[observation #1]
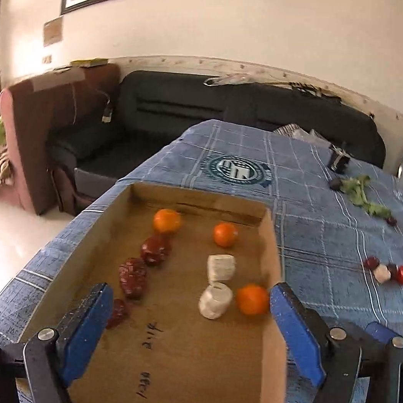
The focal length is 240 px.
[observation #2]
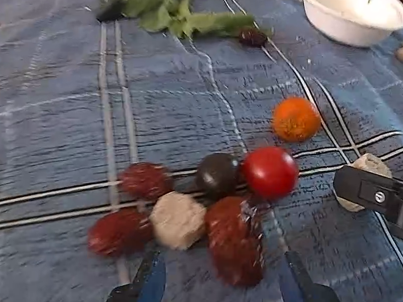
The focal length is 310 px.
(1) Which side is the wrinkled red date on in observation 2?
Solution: left
